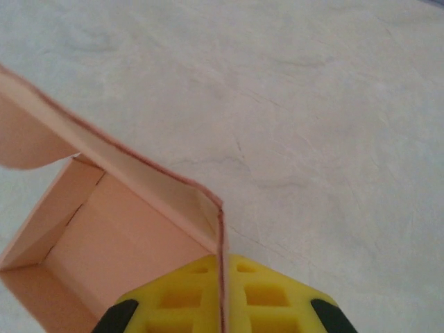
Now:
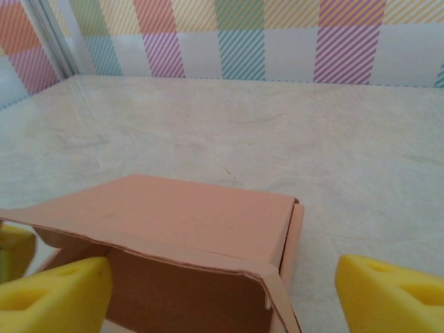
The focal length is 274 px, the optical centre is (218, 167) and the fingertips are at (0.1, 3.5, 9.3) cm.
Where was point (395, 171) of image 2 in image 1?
[422, 203]
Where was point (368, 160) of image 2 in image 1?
[400, 177]
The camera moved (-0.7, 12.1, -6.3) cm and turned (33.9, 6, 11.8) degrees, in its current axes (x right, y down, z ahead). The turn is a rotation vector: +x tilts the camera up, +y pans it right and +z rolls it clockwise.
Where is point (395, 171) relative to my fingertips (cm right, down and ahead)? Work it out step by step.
Same point in image 1: (422, 203)
Lens distortion: small
Without the rotation = (422, 203) rotated by (-33.9, -6, -11.8) degrees = (443, 340)
Shift in y = 340 − 171 = 169 px
Pixels from centre = 340 − 167 = 173 px
Depth = (focal length × move down − pixels from centre × move ahead) ÷ shift = (274 × 12.1 − 173 × (-6.3)) ÷ 169 = (3315.4 − (-1089.9)) ÷ 169 = 4405.3 ÷ 169 = 26.1 cm
Right of the camera ≈ 17.1 cm
Down from the camera ≈ 0.3 cm
From the fingertips = (right, down, depth) − fingertips = (17.1, 0.3, 26.1) − (0.1, 3.5, 9.3) = (17.0, -3.2, 16.8) cm
Between the fingers? no
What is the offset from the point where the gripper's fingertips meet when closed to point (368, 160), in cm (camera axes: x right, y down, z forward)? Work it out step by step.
Same point in image 1: (400, 177)
Lens distortion: small
Without the rotation = (400, 177) rotated by (-33.9, -6, -11.8) degrees = (404, 313)
Shift in y = 313 − 160 = 153 px
Pixels from centre = 313 − 167 = 146 px
Depth = (focal length × move down − pixels from centre × move ahead) ÷ shift = (274 × 12.1 − 146 × (-6.3)) ÷ 153 = (3315.4 − (-919.8)) ÷ 153 = 4235.2 ÷ 153 = 27.7 cm
Right of the camera = (x − centre x) × depth ÷ focal length = (368 − 218) × 27.7 ÷ 274 = 15.2 cm
Down from the camera = (y − centre y) × depth ÷ focal length = (160 − 167) × 27.7 ÷ 274 = -0.7 cm
From the fingertips = (right, down, depth) − fingertips = (15.2, -0.7, 27.7) − (0.1, 3.5, 9.3) = (15.1, -4.2, 18.4) cm
Between the fingers? no
